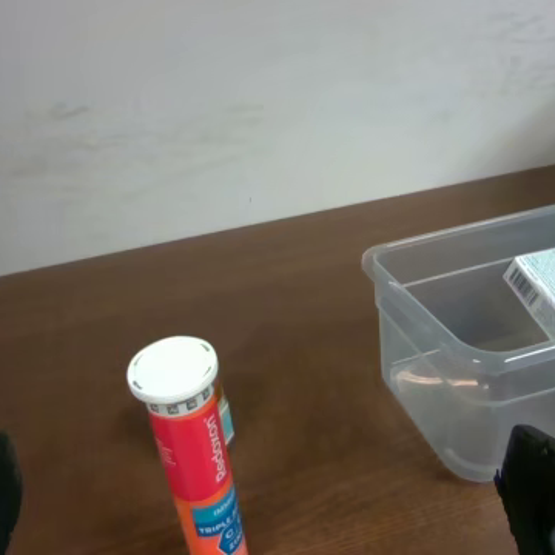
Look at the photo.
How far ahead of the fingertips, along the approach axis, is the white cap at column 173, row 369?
3.1 in
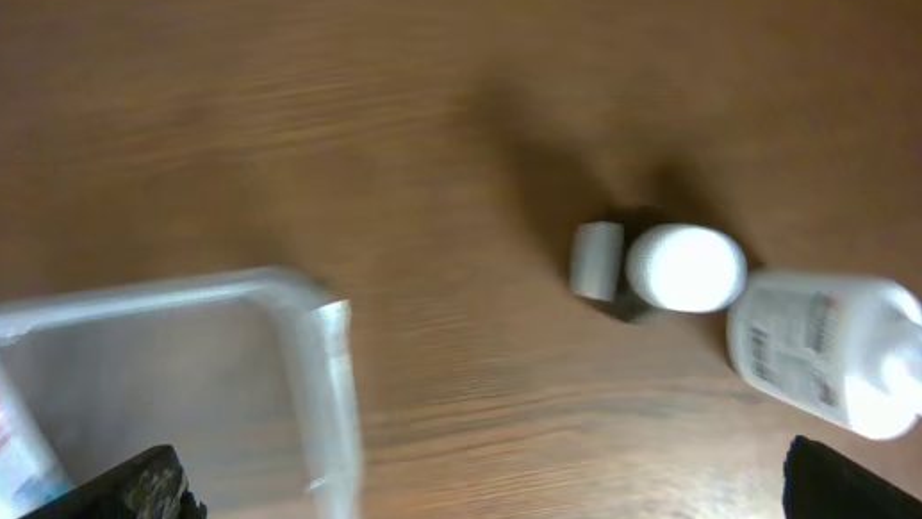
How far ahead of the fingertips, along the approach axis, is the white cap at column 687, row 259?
4.5 in
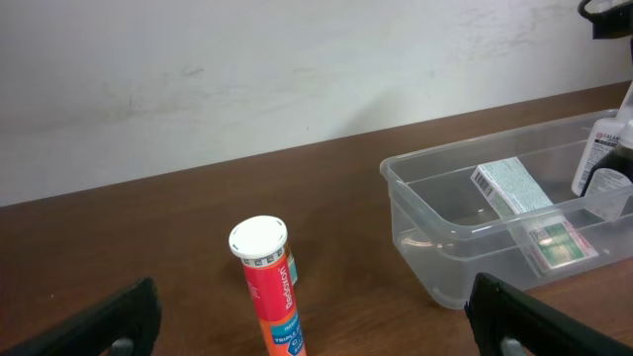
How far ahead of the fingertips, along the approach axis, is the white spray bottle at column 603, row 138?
10.4 in
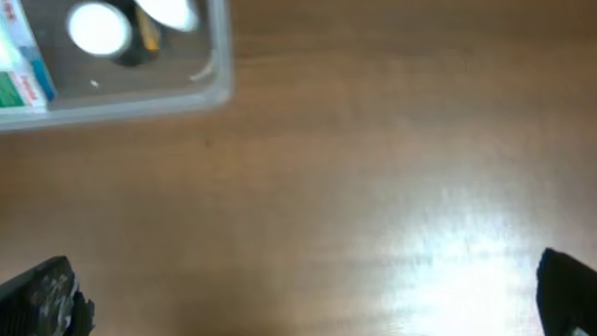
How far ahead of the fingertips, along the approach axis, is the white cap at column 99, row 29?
7.5 in
